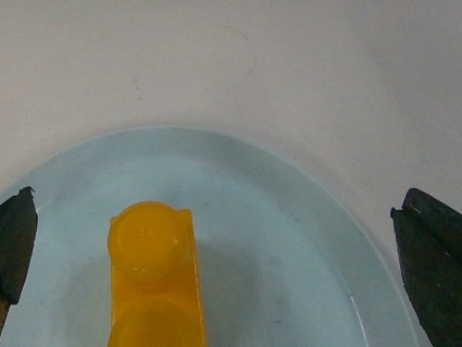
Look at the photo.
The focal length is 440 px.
Measured left/right from the fingertips, the orange-yellow block sits 14 mm left.
Before approaching the pale blue plate, the arm must first move 43 mm right and 82 mm down.
Looking through the camera, the pale blue plate is about 183 mm away.
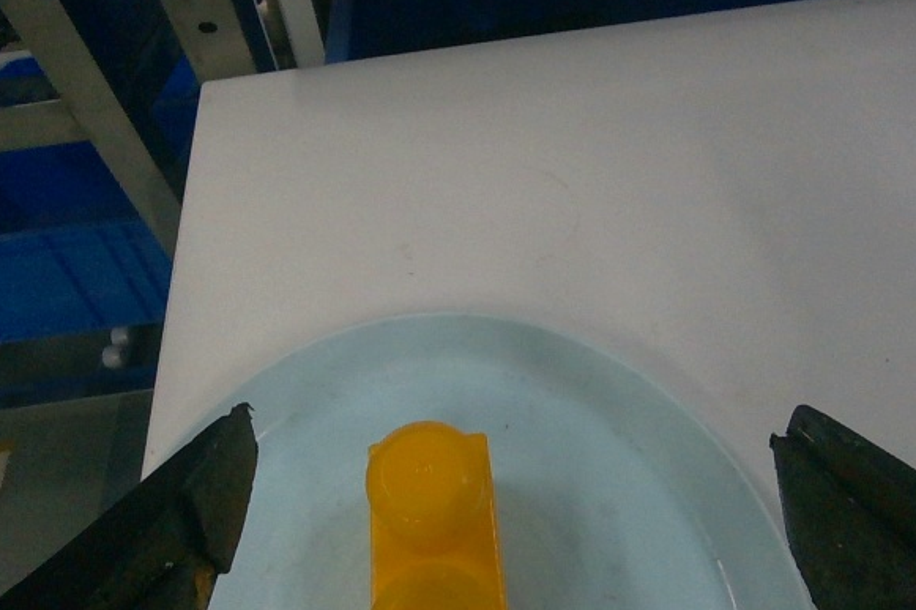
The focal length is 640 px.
Measured left/right from the fingertips, the pale blue plate sits 38 mm right.
Before approaching the yellow block, the arm must first move 14 mm left and 44 mm down.
Looking through the camera, the yellow block is about 135 mm away.
